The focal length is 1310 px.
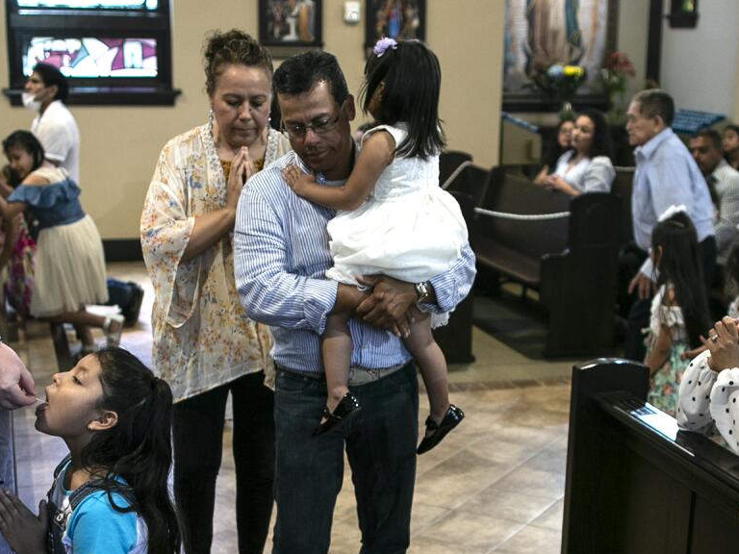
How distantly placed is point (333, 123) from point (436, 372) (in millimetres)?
717

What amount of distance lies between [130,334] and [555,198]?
113 inches

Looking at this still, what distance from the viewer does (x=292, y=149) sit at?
337cm

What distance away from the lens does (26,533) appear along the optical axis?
8.29ft

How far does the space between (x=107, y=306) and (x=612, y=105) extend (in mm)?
7227

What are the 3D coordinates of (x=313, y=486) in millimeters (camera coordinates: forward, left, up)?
(3190, 138, -515)

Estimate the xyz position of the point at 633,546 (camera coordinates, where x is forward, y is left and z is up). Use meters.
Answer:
(3.41, -0.71, -0.72)

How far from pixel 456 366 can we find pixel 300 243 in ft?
14.7

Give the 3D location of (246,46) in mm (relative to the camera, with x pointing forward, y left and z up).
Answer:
(3696, 333, 627)

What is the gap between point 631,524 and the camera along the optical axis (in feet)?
11.2

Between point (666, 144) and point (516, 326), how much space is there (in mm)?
2340

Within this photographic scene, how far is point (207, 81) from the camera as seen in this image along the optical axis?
377 centimetres

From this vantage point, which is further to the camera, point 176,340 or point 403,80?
point 176,340

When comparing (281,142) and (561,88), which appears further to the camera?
(561,88)

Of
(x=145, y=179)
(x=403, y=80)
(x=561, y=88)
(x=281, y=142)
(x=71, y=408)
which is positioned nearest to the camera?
(x=71, y=408)

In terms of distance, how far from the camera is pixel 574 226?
311 inches

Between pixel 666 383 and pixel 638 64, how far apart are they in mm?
10604

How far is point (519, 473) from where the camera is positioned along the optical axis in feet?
18.5

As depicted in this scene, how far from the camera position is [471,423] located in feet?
21.1

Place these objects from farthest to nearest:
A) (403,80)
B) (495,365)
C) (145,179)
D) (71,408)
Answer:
1. (145,179)
2. (495,365)
3. (403,80)
4. (71,408)

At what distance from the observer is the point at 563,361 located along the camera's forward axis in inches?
309

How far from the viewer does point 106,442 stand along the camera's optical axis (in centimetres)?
251

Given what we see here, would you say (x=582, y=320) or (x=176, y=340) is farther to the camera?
(x=582, y=320)
